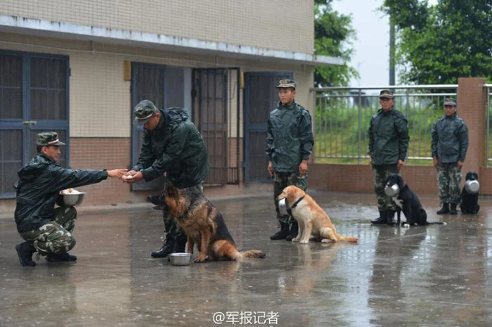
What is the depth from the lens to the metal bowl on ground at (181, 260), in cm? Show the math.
Edge pixels: (169, 259), (191, 259)
True size parallel to the image plane ≈ 22.3 cm
Size in pixels = 191 − 169 = 22 px
Focal length ≈ 950 px
Depth = focal length × true size / size in pixels = 950 × 22.3 / 22 = 963.0 cm
